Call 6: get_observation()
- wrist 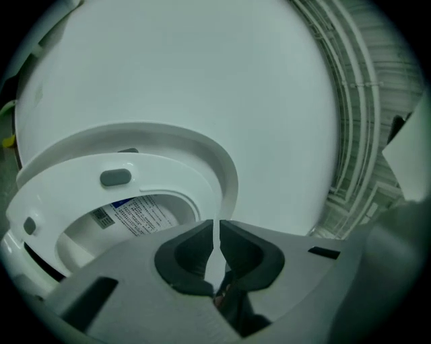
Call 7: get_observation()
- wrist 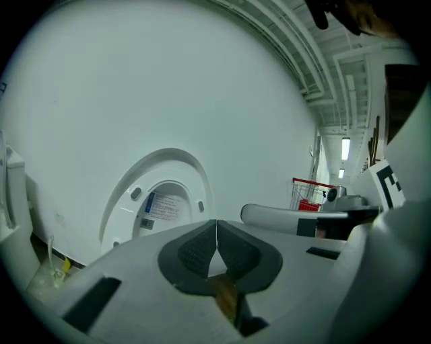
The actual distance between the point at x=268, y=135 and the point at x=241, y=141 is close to 273 millimeters.
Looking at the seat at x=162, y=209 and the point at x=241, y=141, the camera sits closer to the seat at x=162, y=209.
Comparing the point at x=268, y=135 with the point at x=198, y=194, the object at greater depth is the point at x=268, y=135.
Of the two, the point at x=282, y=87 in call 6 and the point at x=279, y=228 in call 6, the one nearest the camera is the point at x=282, y=87 in call 6.
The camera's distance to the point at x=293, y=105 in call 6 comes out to 324 millimeters.
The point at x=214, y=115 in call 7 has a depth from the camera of 472 millimeters.
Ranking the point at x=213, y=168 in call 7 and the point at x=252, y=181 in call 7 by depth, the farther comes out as the point at x=252, y=181 in call 7.
